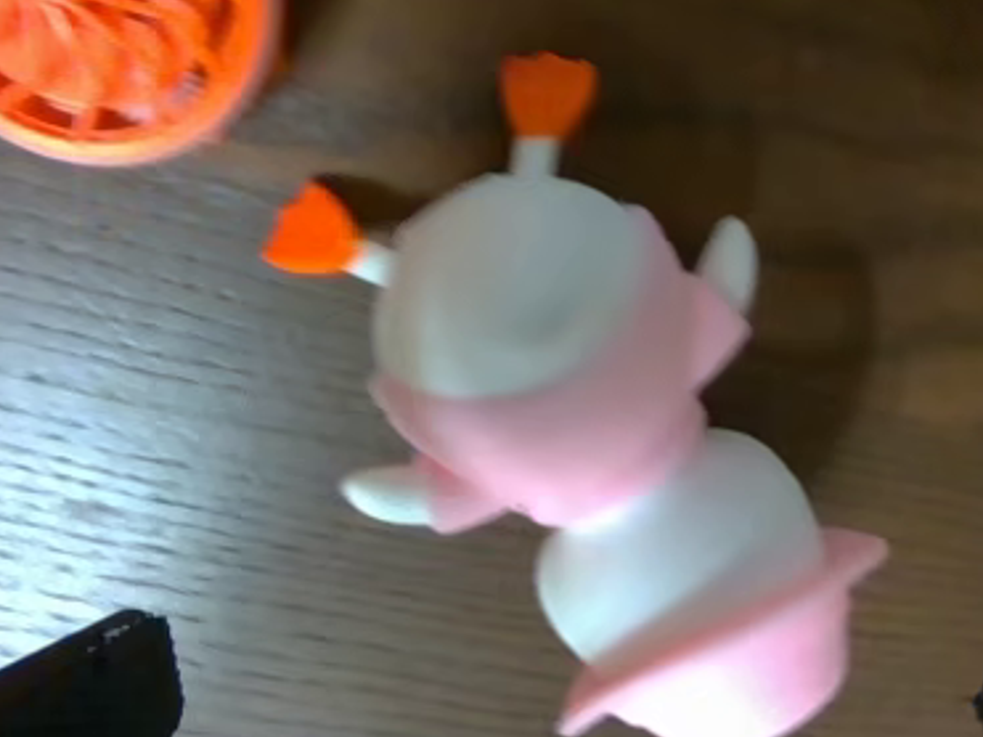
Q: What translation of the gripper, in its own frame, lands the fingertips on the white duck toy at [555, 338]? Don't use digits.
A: Left zero centimetres / up three centimetres / forward four centimetres.
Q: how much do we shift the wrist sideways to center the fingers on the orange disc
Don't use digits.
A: Left seven centimetres.
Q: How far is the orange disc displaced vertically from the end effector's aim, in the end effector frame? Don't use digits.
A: Up seven centimetres.
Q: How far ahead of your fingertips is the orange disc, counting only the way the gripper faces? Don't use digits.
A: Six centimetres.
